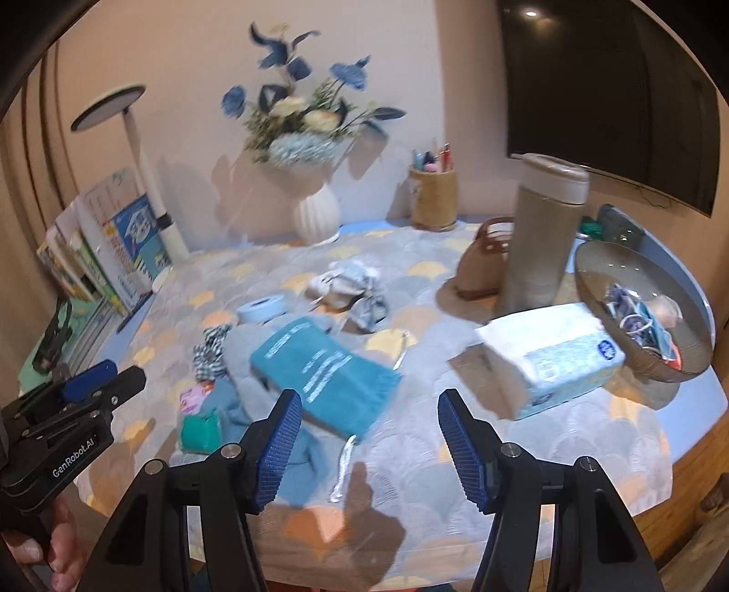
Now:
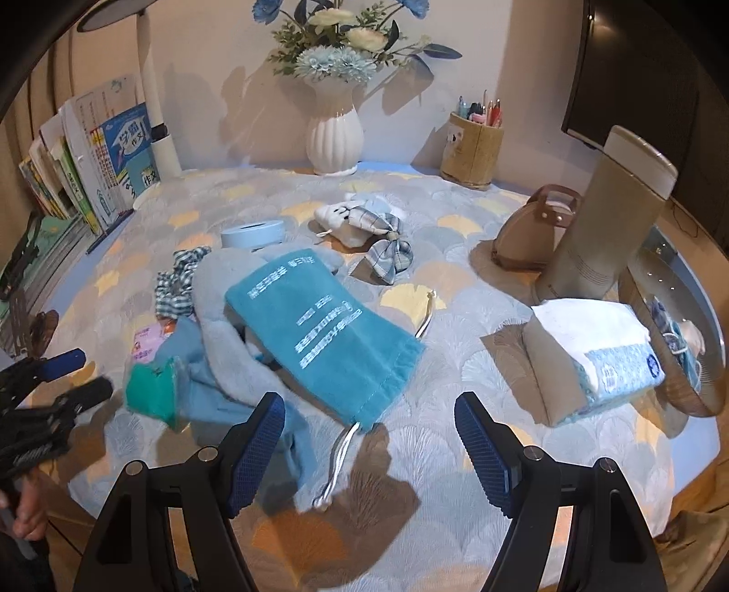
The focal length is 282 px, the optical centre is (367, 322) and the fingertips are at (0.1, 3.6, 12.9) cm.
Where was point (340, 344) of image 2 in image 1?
[334, 382]
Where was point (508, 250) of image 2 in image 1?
[465, 284]
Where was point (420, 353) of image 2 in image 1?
[396, 380]
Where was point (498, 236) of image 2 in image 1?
[456, 274]
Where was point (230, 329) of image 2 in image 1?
[256, 382]
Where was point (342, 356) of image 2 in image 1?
[337, 391]
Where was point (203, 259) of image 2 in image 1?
[227, 334]
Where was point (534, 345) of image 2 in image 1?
[489, 358]
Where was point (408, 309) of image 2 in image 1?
[387, 349]
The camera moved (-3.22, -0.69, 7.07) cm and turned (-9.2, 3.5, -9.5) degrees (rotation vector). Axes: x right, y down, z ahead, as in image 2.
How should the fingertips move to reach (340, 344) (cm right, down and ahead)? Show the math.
Same point in image 1: (334, 382)
Lens distortion: small
With the camera's turn undone = (334, 382) rotated by (9.2, -3.5, 9.5) degrees = (312, 329)
Parallax in x = 312 − 340 = -28 px
Pixels from centre = 312 − 367 = -55 px
Depth = (focal length × move right − pixels from centre × move ahead) / parallax = (282 × (-3.22) − (-55) × 7.07) / (-28) = (-908.04 − (-388.85)) / (-28) = -519.19 / (-28) = 18.5 cm
Right of the camera = (x − centre x) × depth / focal length = (340 − 367) × 18.5 / 282 = -1.8 cm
Down from the camera = (y − centre y) × depth / focal length = (344 − 322) × 18.5 / 282 = 1.4 cm
Offset = (right, down, depth) − fingertips = (-1.8, 1.4, 18.5) − (0.1, 3.6, 12.9) = (-1.9, -2.2, 5.6) cm
Would closing now pinch that exact spot? no
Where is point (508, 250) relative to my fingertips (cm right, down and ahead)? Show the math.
Same point in image 1: (465, 284)
Lens distortion: too large to triangulate
Depth ≈ 25.8 cm
Right of the camera ≈ 14.5 cm
Down from the camera ≈ -7.5 cm
Offset = (right, down, depth) − fingertips = (14.5, -7.5, 25.8) − (0.1, 3.6, 12.9) = (14.4, -11.1, 12.9) cm
Would closing now pinch that exact spot? no
